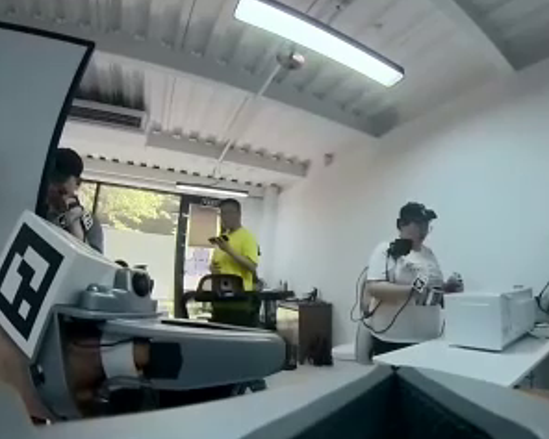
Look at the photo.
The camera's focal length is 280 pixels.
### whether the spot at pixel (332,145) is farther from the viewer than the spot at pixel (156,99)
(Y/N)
Y

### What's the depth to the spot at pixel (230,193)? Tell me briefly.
It's about 4.99 metres away.

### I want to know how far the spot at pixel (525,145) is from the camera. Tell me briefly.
About 1.38 metres.

